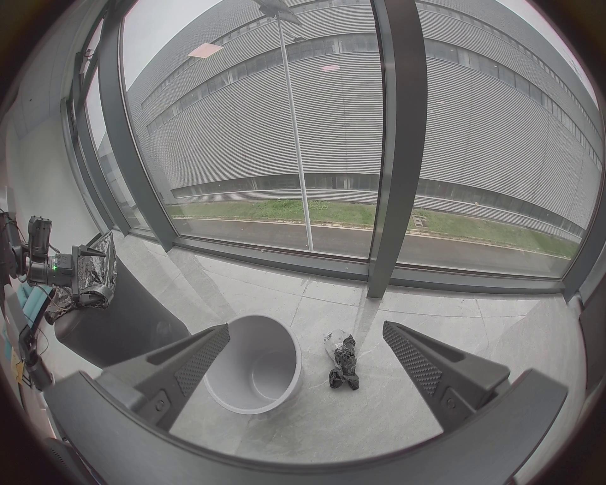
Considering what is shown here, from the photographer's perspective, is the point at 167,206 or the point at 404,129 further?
the point at 167,206

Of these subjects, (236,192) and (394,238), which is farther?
(236,192)

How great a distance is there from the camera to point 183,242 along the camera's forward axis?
3.524ft

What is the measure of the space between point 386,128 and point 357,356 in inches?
27.20

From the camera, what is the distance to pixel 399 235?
1.358 ft

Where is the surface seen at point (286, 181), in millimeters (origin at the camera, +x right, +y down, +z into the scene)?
(-61, -239, 607)

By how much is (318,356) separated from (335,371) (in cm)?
11.0

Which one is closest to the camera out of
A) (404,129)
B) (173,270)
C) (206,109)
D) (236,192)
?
(404,129)

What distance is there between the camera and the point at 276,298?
2.253 ft

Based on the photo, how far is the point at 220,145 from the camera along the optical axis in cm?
57.7

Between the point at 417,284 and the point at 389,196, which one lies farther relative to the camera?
the point at 417,284

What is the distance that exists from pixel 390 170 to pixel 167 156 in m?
1.071

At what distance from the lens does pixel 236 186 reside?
2.284 feet

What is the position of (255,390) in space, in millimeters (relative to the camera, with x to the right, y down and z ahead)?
(-151, 465, 405)

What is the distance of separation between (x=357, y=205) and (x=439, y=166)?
308mm

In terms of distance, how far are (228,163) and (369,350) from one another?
89.7 cm

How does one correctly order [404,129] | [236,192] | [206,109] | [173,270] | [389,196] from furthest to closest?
[173,270]
[236,192]
[206,109]
[389,196]
[404,129]

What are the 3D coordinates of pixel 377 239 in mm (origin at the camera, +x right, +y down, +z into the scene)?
(250, -15, 522)

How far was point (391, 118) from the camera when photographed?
0.289 m

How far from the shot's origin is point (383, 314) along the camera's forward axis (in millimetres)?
560

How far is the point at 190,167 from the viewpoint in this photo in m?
0.693

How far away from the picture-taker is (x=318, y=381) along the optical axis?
419 mm

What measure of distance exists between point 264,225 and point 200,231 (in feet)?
1.837
